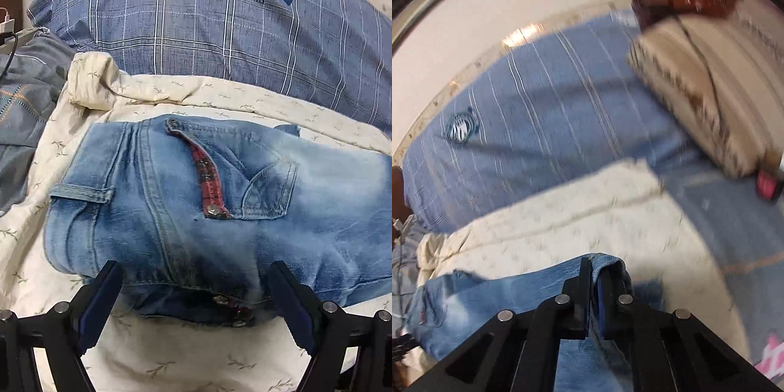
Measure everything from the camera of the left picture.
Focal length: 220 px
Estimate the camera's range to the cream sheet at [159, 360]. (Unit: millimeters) 130 mm
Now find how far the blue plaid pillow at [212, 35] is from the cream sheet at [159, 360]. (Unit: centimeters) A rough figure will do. 53 cm
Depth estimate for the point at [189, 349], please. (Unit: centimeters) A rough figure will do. 14 cm
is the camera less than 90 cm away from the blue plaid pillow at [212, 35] yes
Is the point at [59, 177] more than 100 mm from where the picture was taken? yes
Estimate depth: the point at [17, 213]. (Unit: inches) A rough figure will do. 6 in
